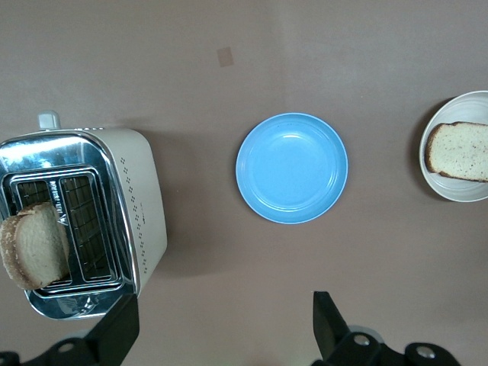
### In this image, would the blue plate at pixel <292, 159> be right or left of the toaster?
right

### Along the gripper's pointing axis, does a displacement of 400mm leave the fingertips short of the plane level with the toaster? True or false?
False.

### Does a forward translation of 800mm carry the gripper's fingertips past the point level with the blue plate at pixel <292, 159>? True or false?
True.

### To reach where the slice sits, must the blue plate at pixel <292, 159> move closer to the camera or farther from the camera?
closer

### To place the blue plate at pixel <292, 159> at the slice, which direction across the image would it travel, left or right?
left

### On screen, relative to the blue plate at pixel <292, 159>, is the slice up or down?
down

### Assuming the toaster stays put, should the slice be carried down or up in the picture to reach it?
up

